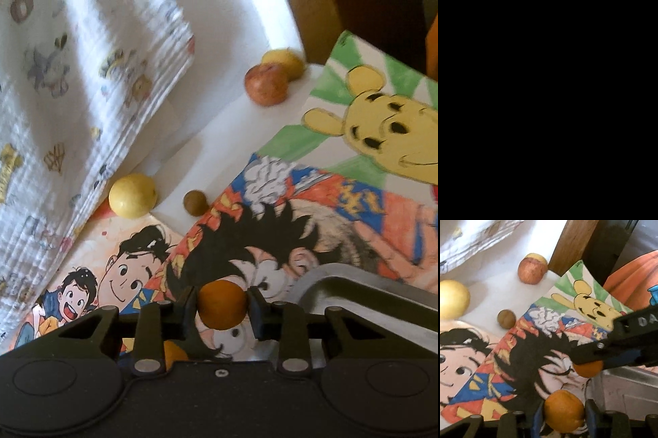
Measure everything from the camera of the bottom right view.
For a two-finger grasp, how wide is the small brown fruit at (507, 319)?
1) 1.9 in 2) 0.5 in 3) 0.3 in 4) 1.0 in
4) 1.0 in
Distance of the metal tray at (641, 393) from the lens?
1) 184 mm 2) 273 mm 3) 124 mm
2) 273 mm
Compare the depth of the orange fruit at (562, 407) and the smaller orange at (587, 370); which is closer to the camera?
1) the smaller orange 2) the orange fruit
2) the orange fruit
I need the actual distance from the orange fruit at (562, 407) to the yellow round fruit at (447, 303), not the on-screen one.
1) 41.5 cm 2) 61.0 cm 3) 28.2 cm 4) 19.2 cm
4) 19.2 cm
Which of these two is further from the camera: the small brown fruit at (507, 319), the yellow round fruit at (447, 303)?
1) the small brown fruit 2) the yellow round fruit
1) the small brown fruit
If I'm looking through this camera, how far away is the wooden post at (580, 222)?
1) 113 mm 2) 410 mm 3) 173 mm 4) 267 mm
2) 410 mm
